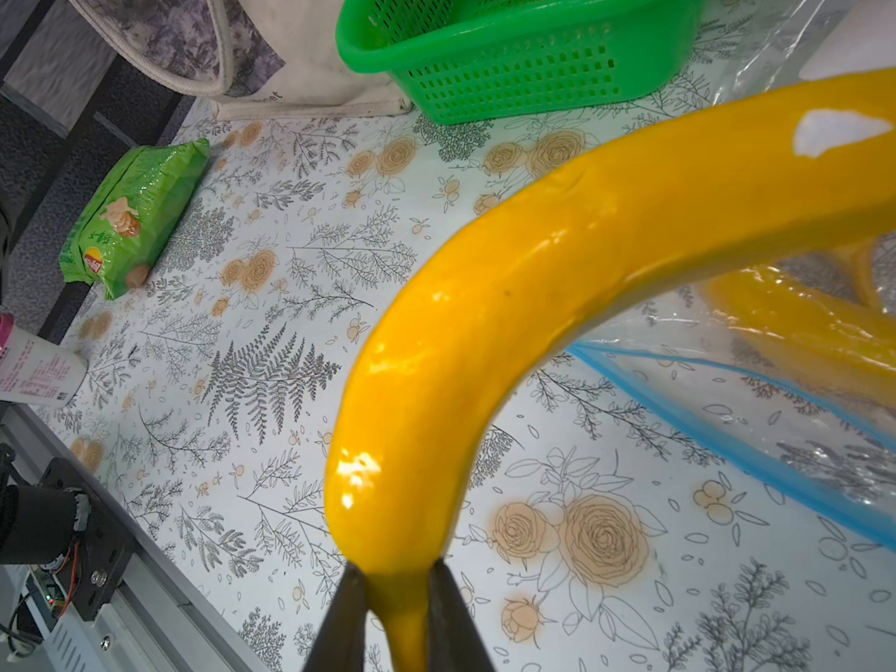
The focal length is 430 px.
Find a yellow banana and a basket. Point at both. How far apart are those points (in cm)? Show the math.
Yellow banana: pixel (847, 165), depth ≈ 7.1 cm
Basket: pixel (564, 44), depth ≈ 25.0 cm
Gap across the image ≈ 13.9 cm
Depth gap = 25.0 - 7.1 = 17.9 cm
Straight-line distance = √(gap across the image² + depth gap²) = √(13.9² + 17.9²) = 22.7 cm
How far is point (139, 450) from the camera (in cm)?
42.0
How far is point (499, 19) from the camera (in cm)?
23.6
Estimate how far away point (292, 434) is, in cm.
33.2
